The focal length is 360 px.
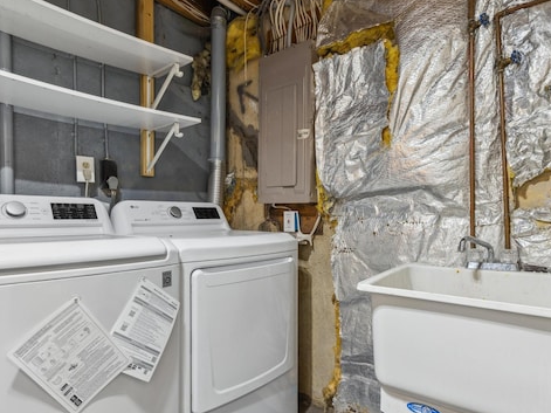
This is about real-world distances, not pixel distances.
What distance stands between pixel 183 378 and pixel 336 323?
0.84m

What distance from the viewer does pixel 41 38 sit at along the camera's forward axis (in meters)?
1.53

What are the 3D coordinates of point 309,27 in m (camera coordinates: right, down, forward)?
(0.17, -0.93, 1.95)

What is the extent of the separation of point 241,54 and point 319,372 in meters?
1.87

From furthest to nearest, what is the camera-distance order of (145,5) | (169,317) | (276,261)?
(145,5) > (276,261) > (169,317)

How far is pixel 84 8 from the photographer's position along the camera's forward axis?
1743 mm

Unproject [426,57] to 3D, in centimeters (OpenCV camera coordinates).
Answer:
(61, -60, 154)

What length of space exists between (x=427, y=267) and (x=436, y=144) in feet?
1.64

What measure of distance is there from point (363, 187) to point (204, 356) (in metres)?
1.00

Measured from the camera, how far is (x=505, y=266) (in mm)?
1295

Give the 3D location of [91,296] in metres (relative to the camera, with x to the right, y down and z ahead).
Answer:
(-0.51, 0.25, 0.97)

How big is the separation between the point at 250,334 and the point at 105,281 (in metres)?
0.64

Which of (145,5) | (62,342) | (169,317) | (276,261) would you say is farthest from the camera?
(145,5)

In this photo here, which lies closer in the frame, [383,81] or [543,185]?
[543,185]

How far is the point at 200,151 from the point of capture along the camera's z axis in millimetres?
2261

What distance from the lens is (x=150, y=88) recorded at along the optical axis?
194 cm

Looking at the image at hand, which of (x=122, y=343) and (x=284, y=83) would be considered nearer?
(x=122, y=343)

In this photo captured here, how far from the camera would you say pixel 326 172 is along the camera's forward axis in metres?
1.78

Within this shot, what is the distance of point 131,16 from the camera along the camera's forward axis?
1.92 metres

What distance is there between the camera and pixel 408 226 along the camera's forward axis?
5.14 feet

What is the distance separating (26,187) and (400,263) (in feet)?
5.49

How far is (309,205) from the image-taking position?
6.27 ft
